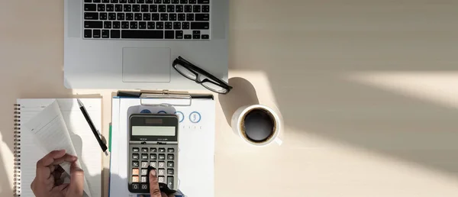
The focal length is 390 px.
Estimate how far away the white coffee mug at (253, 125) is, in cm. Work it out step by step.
Opposite edges: (230, 125), (281, 125)
True size across the view ≈ 10.5 cm
Size in the image = 281 - 230 = 51 px
Distance = focal length · true size / size in the image = 390 · 10.5 / 51 = 80.3 cm
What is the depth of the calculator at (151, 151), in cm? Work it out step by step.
Opposite edges: (148, 113), (148, 193)
True size across the view ≈ 17.6 cm
Size in the image = 193 - 113 = 80 px
Distance = focal length · true size / size in the image = 390 · 17.6 / 80 = 85.8 cm
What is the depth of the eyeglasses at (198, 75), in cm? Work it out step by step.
Opposite edges: (172, 61), (228, 92)
True size across the view ≈ 14.0 cm
Size in the image = √((228 - 172)² + (92 - 61)²) = 64 px
Distance = focal length · true size / size in the image = 390 · 14.0 / 64 = 85.3 cm
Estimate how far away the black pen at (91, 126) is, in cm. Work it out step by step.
Opposite edges: (78, 98), (108, 154)
True size across the view ≈ 14.2 cm
Size in the image = √((108 - 78)² + (154 - 98)²) = 64 px
Distance = focal length · true size / size in the image = 390 · 14.2 / 64 = 86.5 cm
